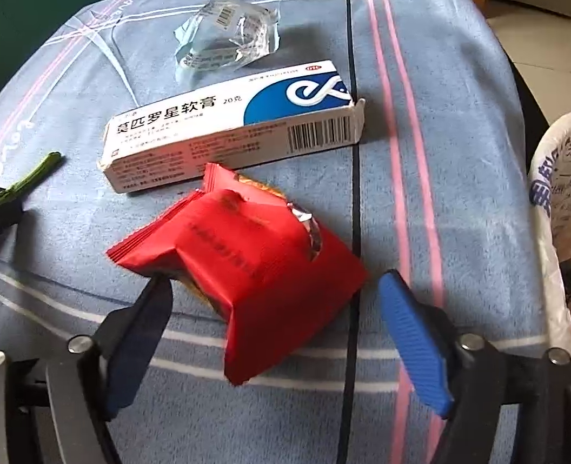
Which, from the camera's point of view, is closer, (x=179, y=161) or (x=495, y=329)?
(x=495, y=329)

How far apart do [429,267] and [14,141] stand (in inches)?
13.16

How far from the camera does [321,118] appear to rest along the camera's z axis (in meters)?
0.157

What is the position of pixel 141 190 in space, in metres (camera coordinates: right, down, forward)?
(-0.080, -0.022, 0.172)

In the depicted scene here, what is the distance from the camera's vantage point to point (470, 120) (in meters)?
0.168

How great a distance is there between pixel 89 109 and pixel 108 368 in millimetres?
231

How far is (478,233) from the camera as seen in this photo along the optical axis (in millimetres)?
138

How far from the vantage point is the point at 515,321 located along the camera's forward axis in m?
0.116

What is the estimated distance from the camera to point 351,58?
20.7 centimetres

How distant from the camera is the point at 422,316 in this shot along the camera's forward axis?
0.088 m

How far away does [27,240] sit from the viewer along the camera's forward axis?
0.546 ft

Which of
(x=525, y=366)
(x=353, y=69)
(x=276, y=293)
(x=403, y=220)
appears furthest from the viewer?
(x=353, y=69)

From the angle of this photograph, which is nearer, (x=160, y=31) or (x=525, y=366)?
(x=525, y=366)

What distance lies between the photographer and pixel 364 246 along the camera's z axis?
14.4 centimetres

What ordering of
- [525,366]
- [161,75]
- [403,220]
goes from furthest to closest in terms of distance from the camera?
[161,75] → [403,220] → [525,366]

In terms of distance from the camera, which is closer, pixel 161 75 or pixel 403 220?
pixel 403 220

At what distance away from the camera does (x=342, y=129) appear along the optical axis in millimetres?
164

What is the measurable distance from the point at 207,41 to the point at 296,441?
0.745 feet

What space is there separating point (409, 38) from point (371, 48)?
3.6cm

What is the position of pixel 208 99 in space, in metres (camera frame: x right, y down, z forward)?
(-0.041, -0.070, 0.164)

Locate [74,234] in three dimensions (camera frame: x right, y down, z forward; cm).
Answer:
(-12.1, 0.5, 16.4)

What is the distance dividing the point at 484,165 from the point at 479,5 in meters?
1.411

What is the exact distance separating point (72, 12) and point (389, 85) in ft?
3.720
